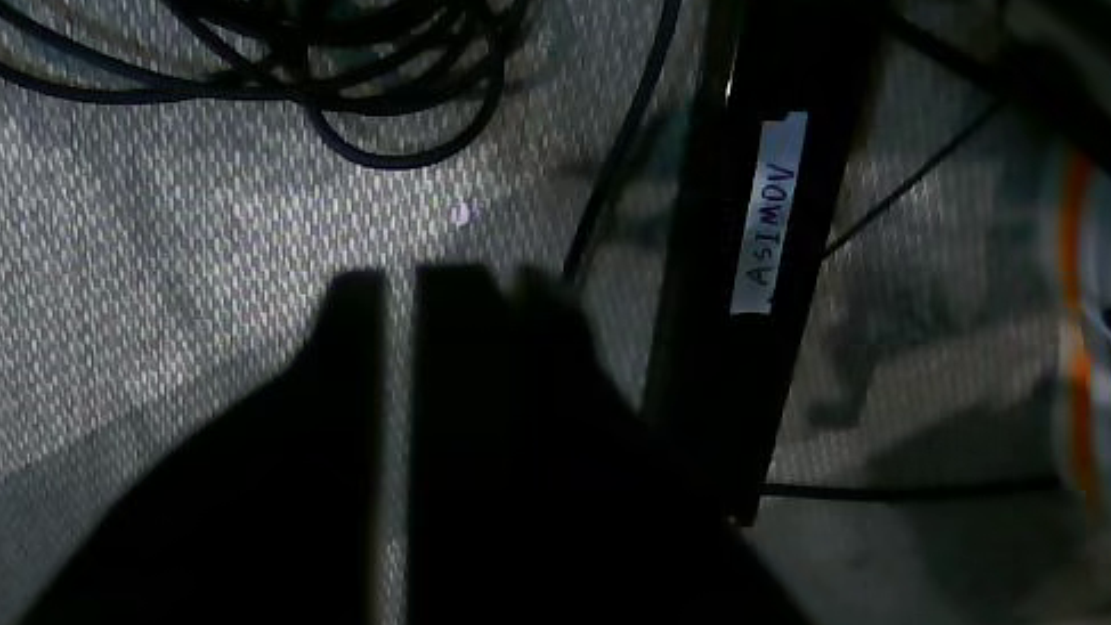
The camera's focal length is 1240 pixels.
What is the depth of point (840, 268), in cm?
71.3
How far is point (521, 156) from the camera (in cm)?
66.9
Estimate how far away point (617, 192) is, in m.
0.679
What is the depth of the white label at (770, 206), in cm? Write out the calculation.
Physical span: about 10.1 cm
Opposite edges: (751, 312), (786, 117)
Span in the image = sqrt((786 - 751)^2 + (312 - 117)^2) = 198 px
Depth = focal length * physical span / span in the image = 1240 * 10.1 / 198 = 63.3 cm
